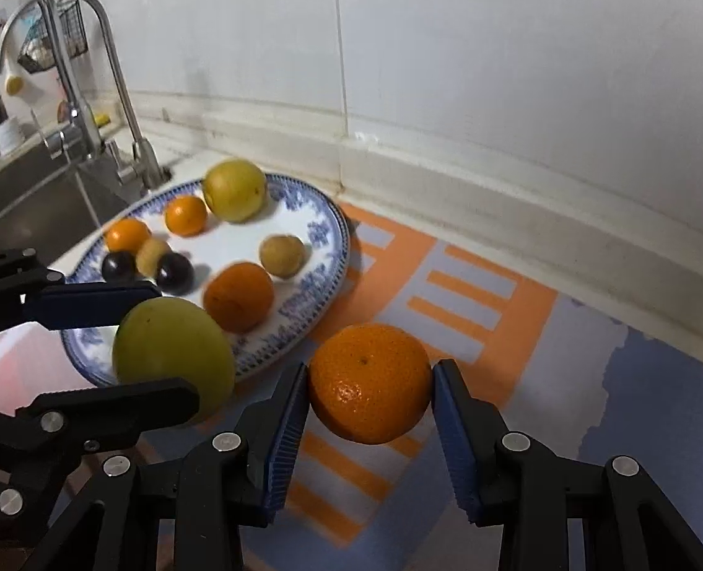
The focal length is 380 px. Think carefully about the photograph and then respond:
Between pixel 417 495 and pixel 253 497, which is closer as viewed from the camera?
pixel 253 497

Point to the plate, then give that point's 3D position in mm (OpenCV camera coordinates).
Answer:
(327, 225), at (-16, -40, 257)

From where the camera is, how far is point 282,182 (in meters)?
0.301

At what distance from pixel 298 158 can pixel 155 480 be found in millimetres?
299

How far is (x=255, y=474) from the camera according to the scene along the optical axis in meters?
0.072

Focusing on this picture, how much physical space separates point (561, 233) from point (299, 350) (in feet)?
0.561

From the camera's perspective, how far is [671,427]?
0.450 ft

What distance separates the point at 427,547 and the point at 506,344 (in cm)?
11.2

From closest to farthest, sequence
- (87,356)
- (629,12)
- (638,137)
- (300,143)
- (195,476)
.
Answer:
(195,476), (629,12), (638,137), (87,356), (300,143)

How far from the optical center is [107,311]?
130mm

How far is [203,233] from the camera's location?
0.278m

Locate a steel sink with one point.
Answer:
(23, 207)

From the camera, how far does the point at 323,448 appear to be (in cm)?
16.2

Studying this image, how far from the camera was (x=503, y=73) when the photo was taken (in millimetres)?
184

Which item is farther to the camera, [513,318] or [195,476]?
[513,318]

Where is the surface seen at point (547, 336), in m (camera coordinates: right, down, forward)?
(0.107, 0.029, 0.189)

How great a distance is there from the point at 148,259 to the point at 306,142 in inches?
6.32

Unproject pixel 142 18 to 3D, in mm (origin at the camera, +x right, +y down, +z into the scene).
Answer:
(-283, -345, 355)

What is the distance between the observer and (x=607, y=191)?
0.186 m

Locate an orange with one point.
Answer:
(370,383)
